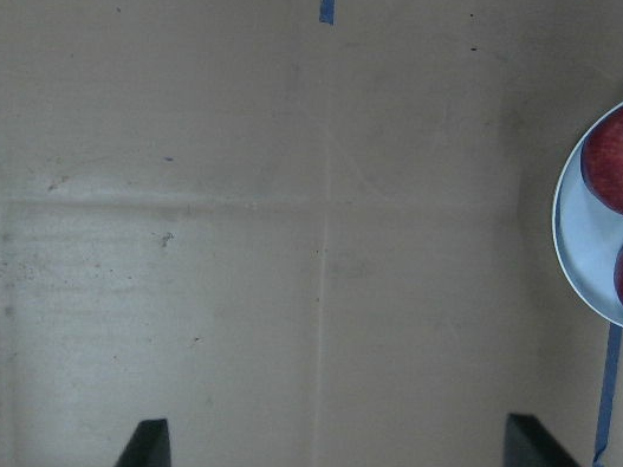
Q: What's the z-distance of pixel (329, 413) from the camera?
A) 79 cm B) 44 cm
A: B
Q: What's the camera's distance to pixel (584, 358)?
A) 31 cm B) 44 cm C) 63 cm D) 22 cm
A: B
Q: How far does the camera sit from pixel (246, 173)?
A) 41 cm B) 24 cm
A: A
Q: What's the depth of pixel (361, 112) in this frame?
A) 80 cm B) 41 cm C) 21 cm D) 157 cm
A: B
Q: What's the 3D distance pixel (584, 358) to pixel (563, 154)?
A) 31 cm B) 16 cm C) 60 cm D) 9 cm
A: B
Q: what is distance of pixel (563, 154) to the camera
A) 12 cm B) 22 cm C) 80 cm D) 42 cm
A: D
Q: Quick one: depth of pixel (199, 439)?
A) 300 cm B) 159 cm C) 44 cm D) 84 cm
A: C
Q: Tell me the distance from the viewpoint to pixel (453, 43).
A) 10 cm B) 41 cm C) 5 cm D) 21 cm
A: B
